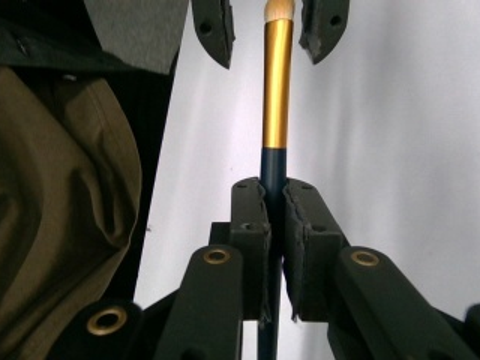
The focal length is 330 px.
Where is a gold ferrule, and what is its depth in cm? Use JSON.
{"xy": [279, 27], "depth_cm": 7.8}
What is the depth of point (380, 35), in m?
0.21
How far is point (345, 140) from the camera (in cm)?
18.8
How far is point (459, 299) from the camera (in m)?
0.15
